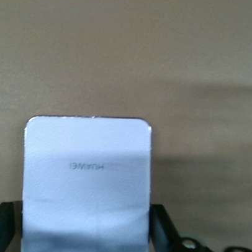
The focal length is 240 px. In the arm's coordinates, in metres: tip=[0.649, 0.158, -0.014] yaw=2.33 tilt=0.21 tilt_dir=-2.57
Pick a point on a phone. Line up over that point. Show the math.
Phone: pixel (85, 191)
Going straight down, the gripper lands at: (85, 210)
Gap right in the picture ≈ 0.001 m
Gap up in the picture ≈ 0.018 m
Picture right, in the arm's axes = (cos(yaw), sin(yaw)) = (cos(2.33), sin(2.33)) = (-0.688, 0.725)
Picture up, in the arm's axes = (-sin(yaw), cos(yaw)) = (-0.725, -0.688)
Move = gap right · picture right + gap up · picture up = 0.001 · (-0.688, 0.725) + 0.018 · (-0.725, -0.688) = (-0.014, -0.012) m
New position = tip + move = (0.649, 0.158) + (-0.014, -0.012) = (0.635, 0.146) m
Distance to move = √((-0.014)² + (-0.012)²) = 0.018 m
Lined up before moving (within 0.02 m)? 0.018 < 0.02, so yes
